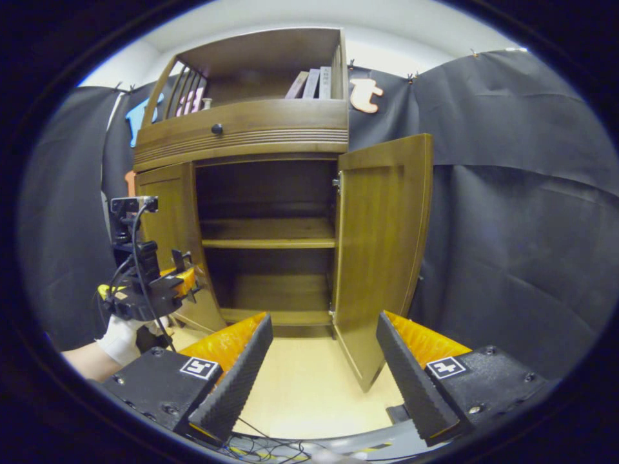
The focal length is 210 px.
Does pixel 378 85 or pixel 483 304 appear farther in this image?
pixel 378 85

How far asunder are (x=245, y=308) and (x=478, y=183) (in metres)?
1.05

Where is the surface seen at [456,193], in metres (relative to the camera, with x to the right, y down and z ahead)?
(0.660, -0.204, 0.742)

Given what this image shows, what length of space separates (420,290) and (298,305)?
0.84 meters

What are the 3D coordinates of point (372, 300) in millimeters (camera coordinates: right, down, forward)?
(96, 121, 291)

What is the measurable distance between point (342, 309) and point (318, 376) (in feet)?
0.80

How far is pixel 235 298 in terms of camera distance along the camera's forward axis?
686mm

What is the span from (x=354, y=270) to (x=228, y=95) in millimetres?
934

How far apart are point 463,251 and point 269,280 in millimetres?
862

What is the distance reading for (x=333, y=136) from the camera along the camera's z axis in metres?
0.40

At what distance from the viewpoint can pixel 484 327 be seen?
1.773 ft

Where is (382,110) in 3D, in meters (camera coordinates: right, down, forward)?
(0.390, -0.771, 0.902)

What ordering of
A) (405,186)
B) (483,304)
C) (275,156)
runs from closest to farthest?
(405,186) → (275,156) → (483,304)

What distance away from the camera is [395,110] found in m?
0.91

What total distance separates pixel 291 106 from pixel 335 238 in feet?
1.22

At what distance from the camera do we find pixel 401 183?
196 mm

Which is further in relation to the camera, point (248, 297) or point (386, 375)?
point (248, 297)

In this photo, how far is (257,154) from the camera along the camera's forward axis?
41.1cm

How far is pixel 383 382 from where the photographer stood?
39.5cm

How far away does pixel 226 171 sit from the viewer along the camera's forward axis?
2.566 feet

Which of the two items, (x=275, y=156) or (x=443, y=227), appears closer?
(x=275, y=156)

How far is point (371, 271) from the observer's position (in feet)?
0.97

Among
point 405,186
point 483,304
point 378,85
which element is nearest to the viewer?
point 405,186
